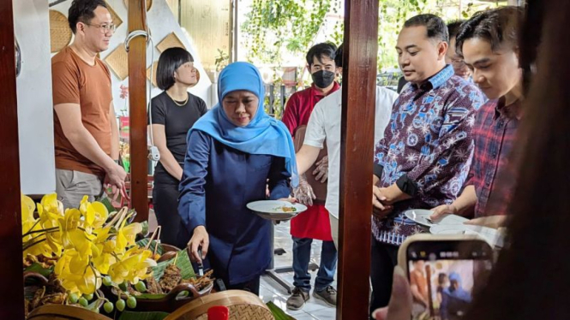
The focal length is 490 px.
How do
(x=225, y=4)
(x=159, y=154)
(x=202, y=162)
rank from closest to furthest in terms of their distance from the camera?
(x=202, y=162)
(x=159, y=154)
(x=225, y=4)

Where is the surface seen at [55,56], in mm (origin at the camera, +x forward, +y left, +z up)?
(1781, 837, 380)

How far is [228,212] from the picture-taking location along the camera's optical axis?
179cm

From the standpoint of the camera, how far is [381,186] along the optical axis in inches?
68.2

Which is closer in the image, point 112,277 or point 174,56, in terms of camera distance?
point 112,277

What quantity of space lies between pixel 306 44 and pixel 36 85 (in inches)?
68.1

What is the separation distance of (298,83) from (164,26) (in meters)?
0.88

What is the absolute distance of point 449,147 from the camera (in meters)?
1.54

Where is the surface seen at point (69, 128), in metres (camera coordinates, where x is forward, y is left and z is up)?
(1.79, 0.79, 0.11)

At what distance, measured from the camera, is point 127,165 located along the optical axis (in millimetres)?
2592

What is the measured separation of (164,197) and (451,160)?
1321 mm

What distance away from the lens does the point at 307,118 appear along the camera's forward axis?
2430 millimetres

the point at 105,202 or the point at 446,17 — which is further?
the point at 446,17

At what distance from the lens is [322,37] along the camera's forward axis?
2967 millimetres

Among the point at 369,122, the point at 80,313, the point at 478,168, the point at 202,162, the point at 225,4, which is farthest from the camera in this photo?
the point at 225,4

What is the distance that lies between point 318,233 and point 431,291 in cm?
232

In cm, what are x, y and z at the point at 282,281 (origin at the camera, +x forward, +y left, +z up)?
(281, 1, -70)

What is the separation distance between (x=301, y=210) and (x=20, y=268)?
1.36m

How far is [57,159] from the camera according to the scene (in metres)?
1.84

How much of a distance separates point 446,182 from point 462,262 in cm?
145

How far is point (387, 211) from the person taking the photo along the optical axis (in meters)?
1.66

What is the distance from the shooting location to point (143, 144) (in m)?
1.38

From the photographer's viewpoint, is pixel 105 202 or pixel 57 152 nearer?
pixel 105 202
